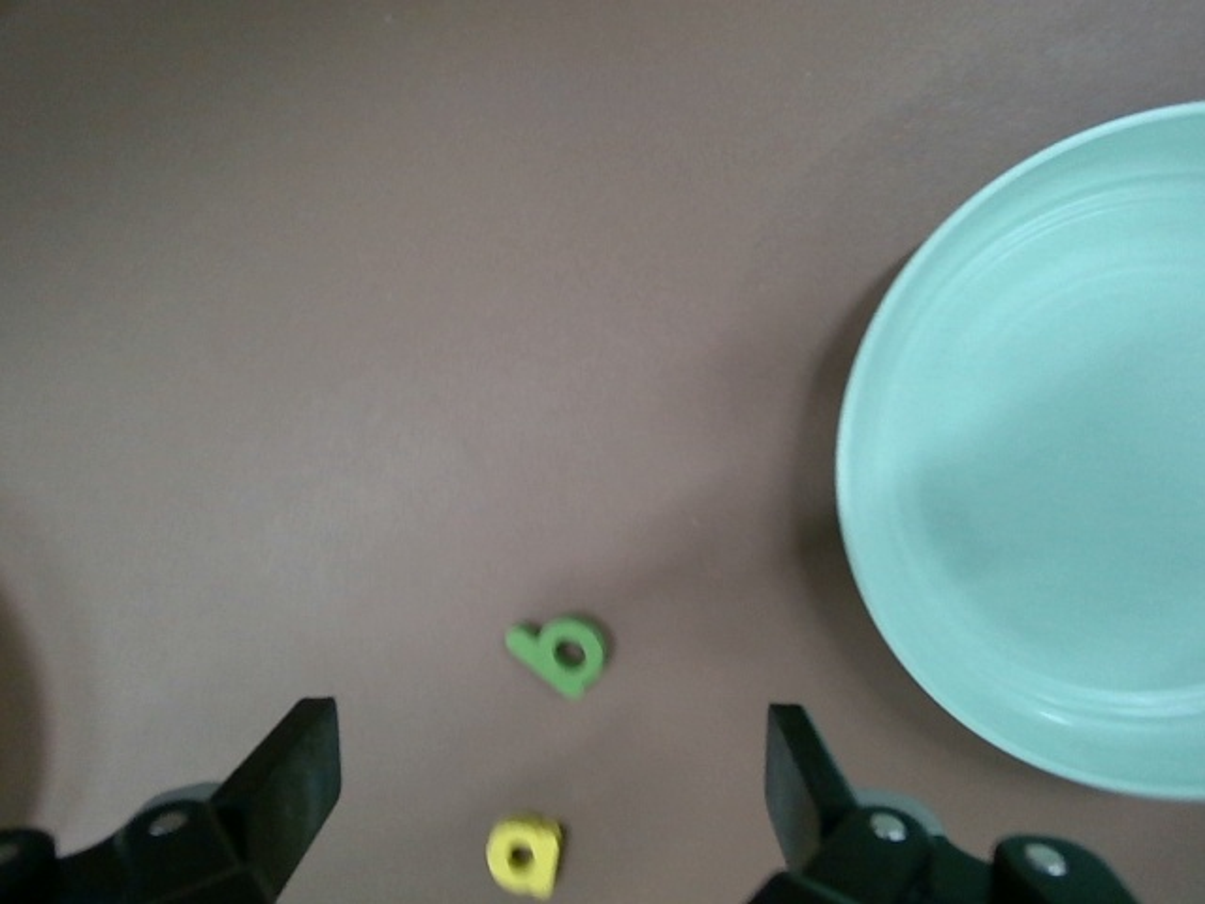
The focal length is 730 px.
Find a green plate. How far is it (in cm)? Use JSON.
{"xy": [1045, 452], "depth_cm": 22.7}
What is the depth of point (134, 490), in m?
0.27
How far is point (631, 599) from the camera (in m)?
0.25
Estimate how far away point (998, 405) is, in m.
0.23
